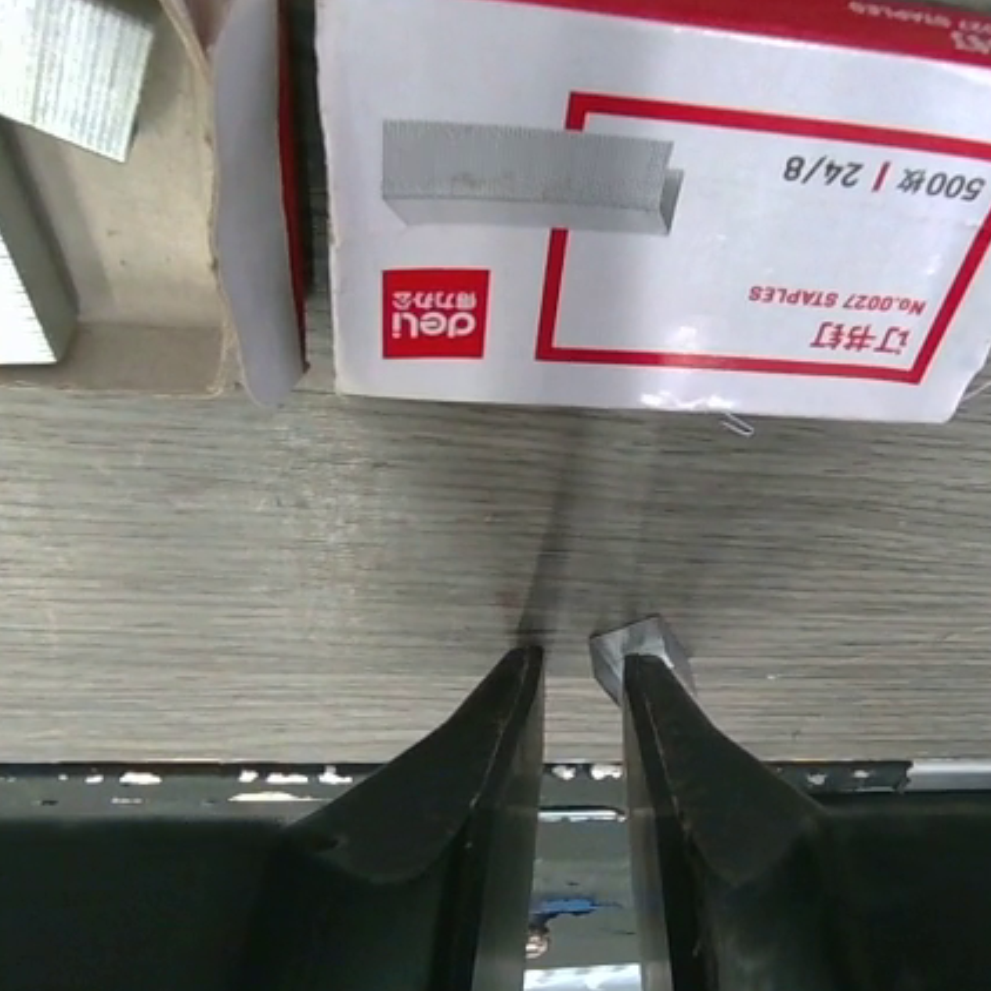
[request] Measure the short silvery-grey ridged staple strip at column 449, row 170 for me, longest side. I need it in centimeters. Reply in plain English.
[reply] Physically, the short silvery-grey ridged staple strip at column 449, row 170 is about 2.5 cm in length.
[request] Please report the distance between the lens and the short silvery-grey ridged staple strip at column 449, row 170. I need it in centimeters. Reply in plain English.
[reply] The z-distance from the camera to the short silvery-grey ridged staple strip at column 449, row 170 is 7.7 cm.
[request] Need depth of the small cardboard box at column 752, row 200 from the camera. I need it in centimeters. Reply in plain English.
[reply] The camera is separated from the small cardboard box at column 752, row 200 by 8.3 cm.
